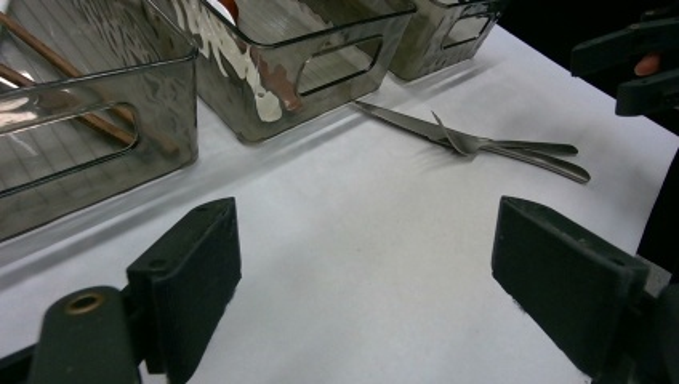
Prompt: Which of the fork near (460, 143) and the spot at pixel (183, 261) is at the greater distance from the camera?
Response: The fork near (460, 143)

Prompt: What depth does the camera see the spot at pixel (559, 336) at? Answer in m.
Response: Approx. 0.077 m

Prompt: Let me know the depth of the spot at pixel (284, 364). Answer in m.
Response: Approx. 0.162 m

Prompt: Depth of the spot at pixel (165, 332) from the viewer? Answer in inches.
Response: Approx. 2.5 in

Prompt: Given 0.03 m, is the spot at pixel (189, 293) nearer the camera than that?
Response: No

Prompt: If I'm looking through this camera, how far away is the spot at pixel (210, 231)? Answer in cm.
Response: Approx. 7.9 cm

